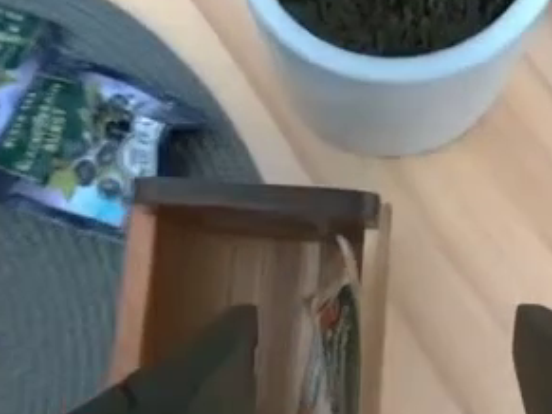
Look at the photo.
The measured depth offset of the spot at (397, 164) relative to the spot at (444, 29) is 0.063 metres.
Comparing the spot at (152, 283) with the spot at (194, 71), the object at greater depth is the spot at (194, 71).
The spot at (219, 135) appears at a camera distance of 0.244 metres.
